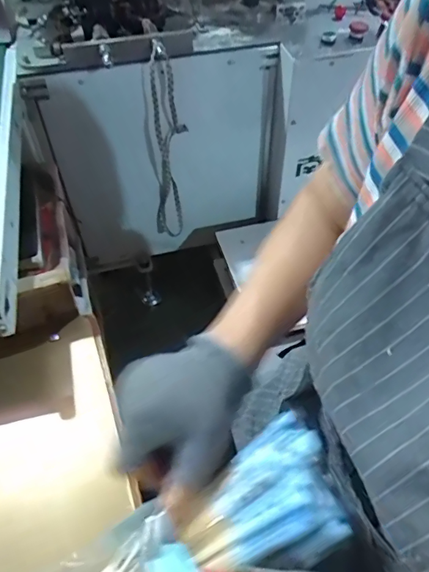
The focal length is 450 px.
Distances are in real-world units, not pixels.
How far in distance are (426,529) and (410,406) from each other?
55 millimetres

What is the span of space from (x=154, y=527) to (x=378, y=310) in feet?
0.643

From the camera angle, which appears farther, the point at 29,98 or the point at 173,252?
the point at 173,252

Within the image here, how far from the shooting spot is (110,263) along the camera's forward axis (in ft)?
3.793

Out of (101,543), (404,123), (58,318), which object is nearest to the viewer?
(404,123)

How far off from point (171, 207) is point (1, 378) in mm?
610

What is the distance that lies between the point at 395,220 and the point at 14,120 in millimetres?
735

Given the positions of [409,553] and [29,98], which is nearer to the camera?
[409,553]

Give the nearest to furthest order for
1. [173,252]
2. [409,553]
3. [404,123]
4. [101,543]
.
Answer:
1. [409,553]
2. [404,123]
3. [101,543]
4. [173,252]

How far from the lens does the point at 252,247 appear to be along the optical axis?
1.077 meters

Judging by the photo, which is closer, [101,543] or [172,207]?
[101,543]

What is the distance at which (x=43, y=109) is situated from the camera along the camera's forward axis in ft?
2.697

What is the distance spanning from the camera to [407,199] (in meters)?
0.226

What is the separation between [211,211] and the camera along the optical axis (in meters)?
1.091

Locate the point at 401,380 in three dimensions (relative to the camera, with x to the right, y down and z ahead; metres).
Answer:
(0.096, 0.048, 0.229)

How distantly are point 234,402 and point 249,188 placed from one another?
853 millimetres

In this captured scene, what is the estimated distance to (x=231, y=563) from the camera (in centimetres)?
24.5

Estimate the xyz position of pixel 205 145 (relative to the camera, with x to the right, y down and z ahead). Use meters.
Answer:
(-0.019, -0.309, 0.979)

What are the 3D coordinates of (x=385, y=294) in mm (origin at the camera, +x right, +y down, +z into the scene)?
(92, 5, 239)

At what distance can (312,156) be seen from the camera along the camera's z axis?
988 millimetres

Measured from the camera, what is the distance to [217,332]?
0.352 meters

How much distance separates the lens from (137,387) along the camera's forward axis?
31.9 cm

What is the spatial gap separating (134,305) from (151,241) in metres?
0.185
